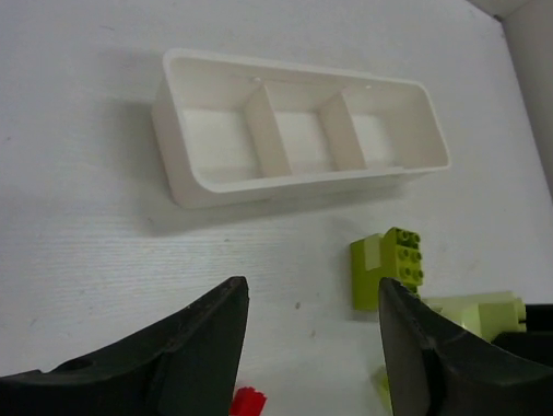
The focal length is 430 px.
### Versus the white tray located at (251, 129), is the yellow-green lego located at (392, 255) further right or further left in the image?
right

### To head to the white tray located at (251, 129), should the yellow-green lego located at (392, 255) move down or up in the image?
up

